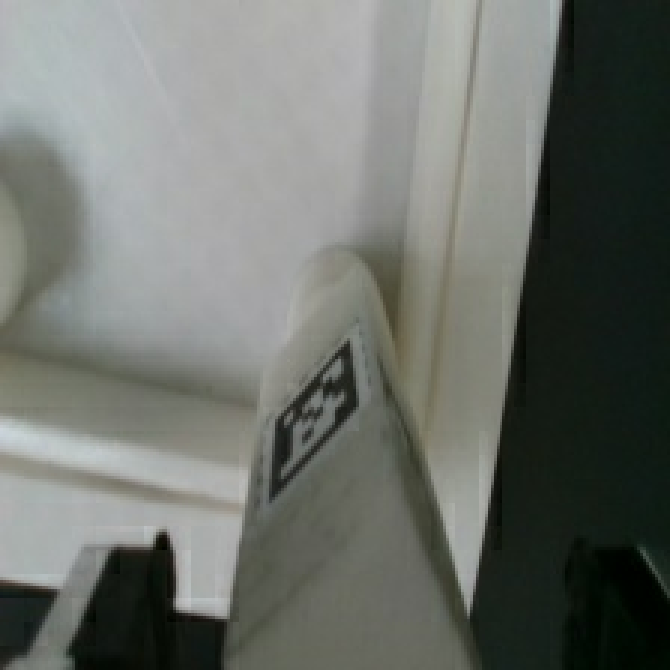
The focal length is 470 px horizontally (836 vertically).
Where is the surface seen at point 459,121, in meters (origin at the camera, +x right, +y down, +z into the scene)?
(0.031, -0.030, 0.122)

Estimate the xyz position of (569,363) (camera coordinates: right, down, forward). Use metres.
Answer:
(0.081, 0.007, 0.166)

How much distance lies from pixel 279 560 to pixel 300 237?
8.3cm

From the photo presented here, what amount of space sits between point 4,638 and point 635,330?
0.235m

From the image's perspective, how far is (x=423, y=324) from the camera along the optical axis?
132 mm

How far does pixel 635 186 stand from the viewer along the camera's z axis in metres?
0.157

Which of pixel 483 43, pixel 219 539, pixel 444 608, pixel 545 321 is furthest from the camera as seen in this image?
pixel 545 321

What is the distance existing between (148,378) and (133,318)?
1.2cm

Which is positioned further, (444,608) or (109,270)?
(109,270)

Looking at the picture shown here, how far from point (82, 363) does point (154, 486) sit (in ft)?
0.136

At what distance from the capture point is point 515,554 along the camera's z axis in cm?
17.9

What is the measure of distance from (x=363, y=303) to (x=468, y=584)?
0.068 meters

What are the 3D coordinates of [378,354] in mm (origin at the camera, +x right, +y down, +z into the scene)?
(8, 3, 97)

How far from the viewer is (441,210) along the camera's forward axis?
127 millimetres

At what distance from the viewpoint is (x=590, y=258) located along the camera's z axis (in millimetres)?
160

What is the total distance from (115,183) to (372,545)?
0.115 m

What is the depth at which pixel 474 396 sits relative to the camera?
0.135 m

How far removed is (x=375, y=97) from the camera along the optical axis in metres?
0.146

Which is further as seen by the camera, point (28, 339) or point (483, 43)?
point (28, 339)

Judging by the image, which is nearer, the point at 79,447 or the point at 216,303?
the point at 79,447

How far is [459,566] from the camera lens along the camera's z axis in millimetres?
145

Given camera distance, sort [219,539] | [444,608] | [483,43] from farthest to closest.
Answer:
[219,539], [483,43], [444,608]

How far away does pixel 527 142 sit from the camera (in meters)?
0.122
